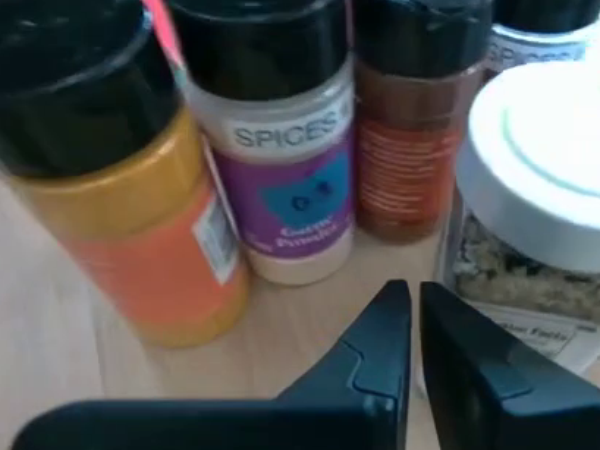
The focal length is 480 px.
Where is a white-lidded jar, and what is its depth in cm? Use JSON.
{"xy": [588, 163], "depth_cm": 8.2}
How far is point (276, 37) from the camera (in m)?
0.105
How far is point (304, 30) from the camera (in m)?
0.108
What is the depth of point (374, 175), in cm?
16.9
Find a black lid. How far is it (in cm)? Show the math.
Location: (255, 6)
Opposite edges: (175, 27), (345, 27)
Size in pixels = 345 − 175 = 170 px
Actual size ≈ 4.0 cm
Depth = focal length × actual size ÷ size in pixels = 480 × 4.0 ÷ 170 = 11.3 cm
